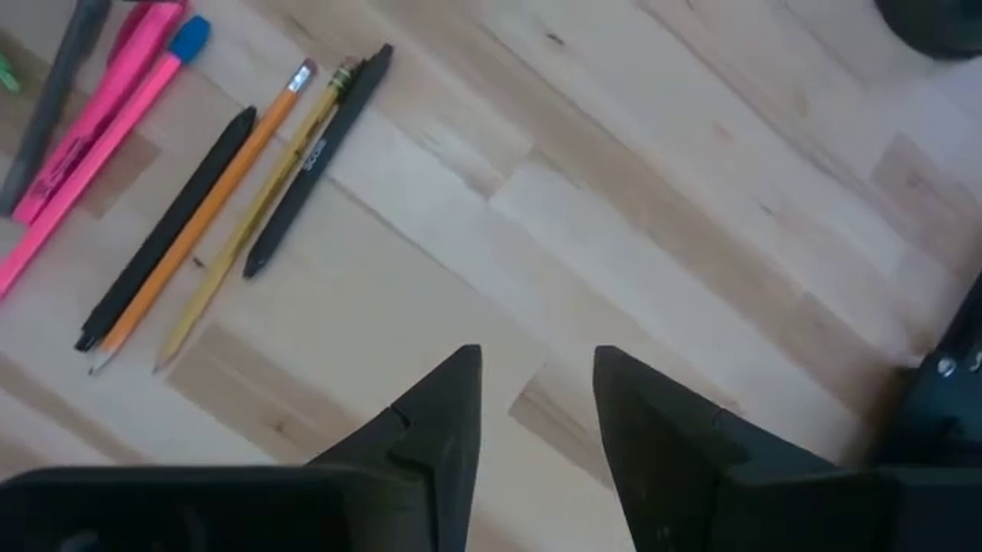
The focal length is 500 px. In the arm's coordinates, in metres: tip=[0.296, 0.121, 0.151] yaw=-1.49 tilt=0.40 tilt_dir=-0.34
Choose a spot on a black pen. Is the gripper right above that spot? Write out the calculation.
Black pen: pixel (134, 275)
Where the gripper would land: (459, 313)
Offset right in the image ≈ -0.163 m
Offset up in the image ≈ 0.019 m
Image right, in the arm's axes = (cos(yaw), sin(yaw)) = (cos(-1.49), sin(-1.49)) = (0.081, -0.997)
Image up, in the arm's axes = (-sin(yaw), cos(yaw)) = (0.997, 0.081)
Move = offset right * image right + offset up * image up = -0.163 * (0.081, -0.997) + 0.019 * (0.997, 0.081) = (0.006, 0.164) m
Goal = tip + move = (0.296, 0.121) + (0.006, 0.164) = (0.302, 0.285) m
Distance to move = sqrt(0.006^2 + 0.164^2) = 0.164 m
Lined up (within 0.02 m)? 0.164 >= 0.02, so no
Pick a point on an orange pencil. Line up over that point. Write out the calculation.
Orange pencil: pixel (281, 108)
Where the gripper would land: (459, 313)
Offset right in the image ≈ -0.096 m
Offset up in the image ≈ 0.108 m
Image right, in the arm's axes = (cos(yaw), sin(yaw)) = (cos(-1.49), sin(-1.49)) = (0.081, -0.997)
Image up, in the arm's axes = (-sin(yaw), cos(yaw)) = (0.997, 0.081)
Move = offset right * image right + offset up * image up = -0.096 * (0.081, -0.997) + 0.108 * (0.997, 0.081) = (0.100, 0.104) m
Goal = tip + move = (0.296, 0.121) + (0.100, 0.104) = (0.396, 0.225) m
Distance to move = sqrt(0.100^2 + 0.104^2) = 0.144 m
Already lined up (within 0.02 m)? 0.144 >= 0.02, so no
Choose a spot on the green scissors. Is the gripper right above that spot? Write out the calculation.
Green scissors: pixel (11, 86)
Where the gripper would land: (459, 313)
Offset right in the image ≈ -0.221 m
Offset up in the image ≈ 0.111 m
Image right, in the arm's axes = (cos(yaw), sin(yaw)) = (cos(-1.49), sin(-1.49)) = (0.081, -0.997)
Image up, in the arm's axes = (-sin(yaw), cos(yaw)) = (0.997, 0.081)
Move = offset right * image right + offset up * image up = -0.221 * (0.081, -0.997) + 0.111 * (0.997, 0.081) = (0.093, 0.229) m
Goal = tip + move = (0.296, 0.121) + (0.093, 0.229) = (0.389, 0.350) m
Distance to move = sqrt(0.093^2 + 0.229^2) = 0.247 m
Lined up (within 0.02 m)? 0.247 >= 0.02, so no
